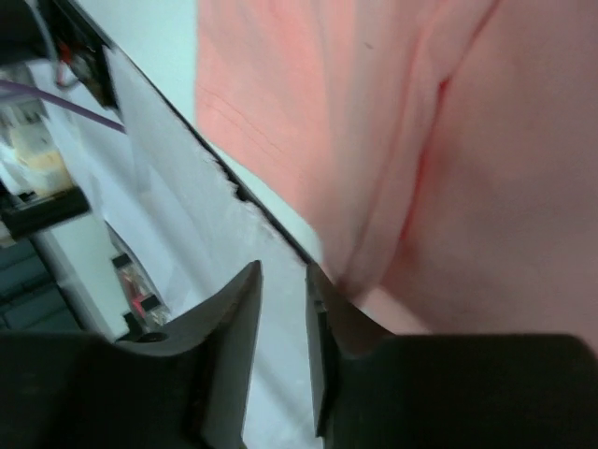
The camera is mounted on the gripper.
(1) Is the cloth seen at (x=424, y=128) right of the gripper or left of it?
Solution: right
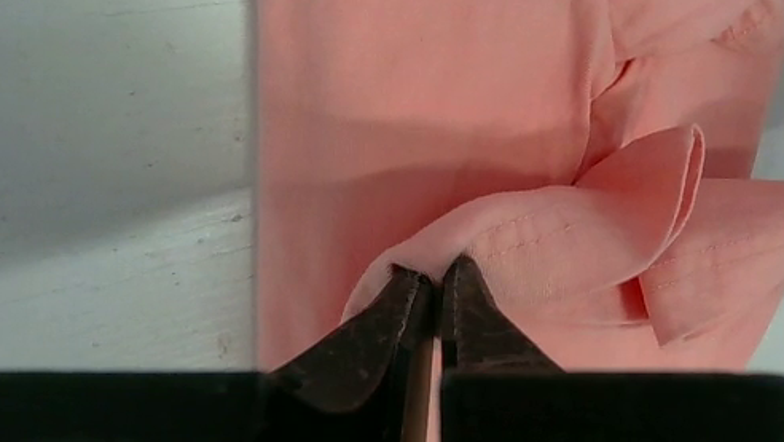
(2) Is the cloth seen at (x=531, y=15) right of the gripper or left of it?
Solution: right
